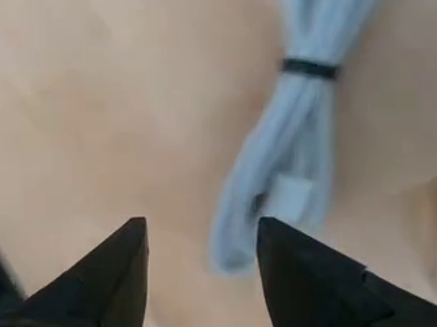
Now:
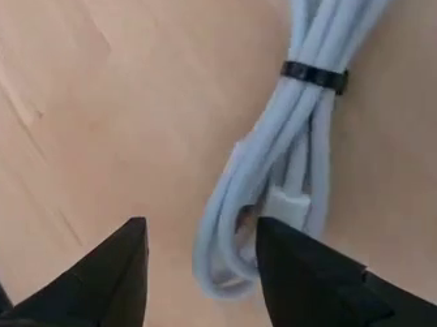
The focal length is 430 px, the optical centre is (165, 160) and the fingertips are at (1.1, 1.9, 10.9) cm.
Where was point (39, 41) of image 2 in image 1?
[40, 22]
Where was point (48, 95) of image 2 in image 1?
[47, 73]
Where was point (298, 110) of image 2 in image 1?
[301, 103]
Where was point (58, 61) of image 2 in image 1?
[58, 43]
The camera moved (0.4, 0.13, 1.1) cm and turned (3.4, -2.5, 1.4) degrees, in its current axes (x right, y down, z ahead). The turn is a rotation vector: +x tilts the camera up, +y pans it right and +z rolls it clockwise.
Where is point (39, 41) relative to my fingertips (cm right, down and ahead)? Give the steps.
In image 1: (40, 22)
Lens distortion: small
Corrected for the turn = (40, 22) rotated by (-3.4, 2.5, -1.4) degrees = (59, 54)
Disparity in x = 59 - 39 = 20 px
Pixels from centre = 59 - 165 = -106 px
Depth = (focal length * move right - pixels from centre * move ahead) / disparity = (430 * 0.4 - (-106) * 1.1) / 20 = (172 - (-116.6)) / 20 = 288.6 / 20 = 14.4 cm
Right of the camera = (x - centre x) * depth / focal length = (39 - 165) * 14.4 / 430 = -4.2 cm
Down from the camera = (y - centre y) * depth / focal length = (41 - 160) * 14.4 / 430 = -4.0 cm
Offset = (right, down, depth) - fingertips = (-4.2, -4.0, 14.4) - (1.1, 1.9, 10.9) = (-5.3, -5.9, 3.5) cm
Between the fingers? no
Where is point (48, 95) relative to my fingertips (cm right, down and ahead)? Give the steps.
In image 1: (47, 73)
Lens distortion: small
Corrected for the turn = (47, 73) rotated by (-3.4, 2.5, -1.4) degrees = (66, 103)
Disparity in x = 66 - 48 = 18 px
Pixels from centre = 66 - 165 = -99 px
Depth = (focal length * move right - pixels from centre * move ahead) / disparity = (430 * 0.4 - (-99) * 1.1) / 18 = (172 - (-108.9)) / 18 = 280.9 / 18 = 15.6 cm
Right of the camera = (x - centre x) * depth / focal length = (48 - 165) * 15.6 / 430 = -4.2 cm
Down from the camera = (y - centre y) * depth / focal length = (95 - 160) * 15.6 / 430 = -2.4 cm
Offset = (right, down, depth) - fingertips = (-4.2, -2.4, 15.6) - (1.1, 1.9, 10.9) = (-5.3, -4.3, 4.7) cm
Between the fingers? no
